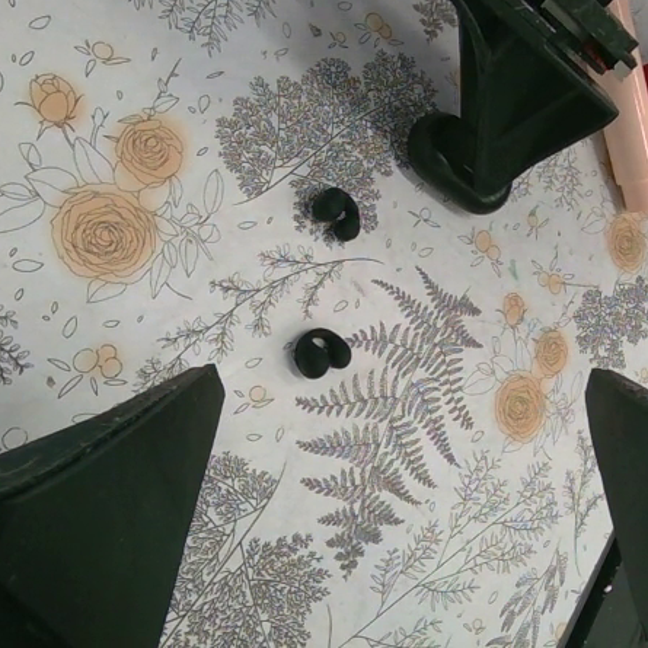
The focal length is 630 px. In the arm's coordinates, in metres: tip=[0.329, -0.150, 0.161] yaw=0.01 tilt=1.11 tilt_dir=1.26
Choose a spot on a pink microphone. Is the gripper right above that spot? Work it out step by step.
Pink microphone: at (631, 137)
Going straight down, the gripper lands at: (222, 388)
Gap right in the picture ≈ 0.250 m
Gap up in the picture ≈ 0.163 m
Picture right, in the arm's axes = (cos(yaw), sin(yaw)) = (cos(0.01), sin(0.01)) = (1.000, 0.010)
Picture up, in the arm's axes = (-sin(yaw), cos(yaw)) = (-0.010, 1.000)
Move = gap right × picture right + gap up × picture up = 0.250 × (1.000, 0.010) + 0.163 × (-0.010, 1.000) = (0.248, 0.166) m
Target = tip + move = (0.329, -0.150) + (0.248, 0.166) = (0.577, 0.016) m
Length of the move = √(0.248² + 0.166²) = 0.298 m
Lined up (within 0.02 m)? 0.298 ≥ 0.02, so no
